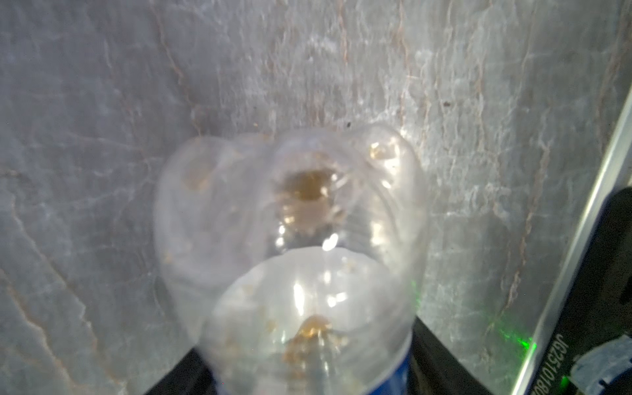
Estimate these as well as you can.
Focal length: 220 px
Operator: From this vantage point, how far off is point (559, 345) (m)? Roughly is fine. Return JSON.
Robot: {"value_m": 0.12}
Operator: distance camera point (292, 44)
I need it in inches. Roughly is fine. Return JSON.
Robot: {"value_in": 3}
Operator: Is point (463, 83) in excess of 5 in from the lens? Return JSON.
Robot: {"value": false}
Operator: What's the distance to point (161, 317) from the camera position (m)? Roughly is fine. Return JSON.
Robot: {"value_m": 0.10}
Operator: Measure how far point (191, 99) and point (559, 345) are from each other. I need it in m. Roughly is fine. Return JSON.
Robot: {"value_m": 0.21}
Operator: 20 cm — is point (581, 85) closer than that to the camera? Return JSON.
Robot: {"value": true}
